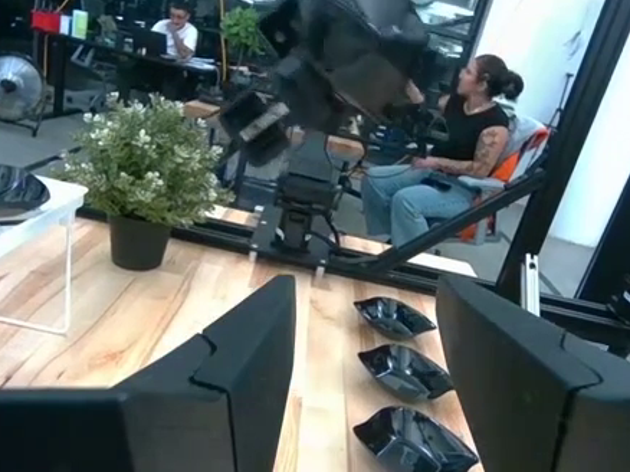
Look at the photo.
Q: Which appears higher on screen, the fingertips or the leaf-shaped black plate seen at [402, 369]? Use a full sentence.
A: In the picture, the fingertips appear higher than the leaf-shaped black plate seen at [402, 369].
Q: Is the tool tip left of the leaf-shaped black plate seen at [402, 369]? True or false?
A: True.
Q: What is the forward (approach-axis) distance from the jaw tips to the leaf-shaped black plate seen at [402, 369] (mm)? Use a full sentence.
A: For the fingertips to be even with the leaf-shaped black plate seen at [402, 369], the arm must advance 329 millimetres.
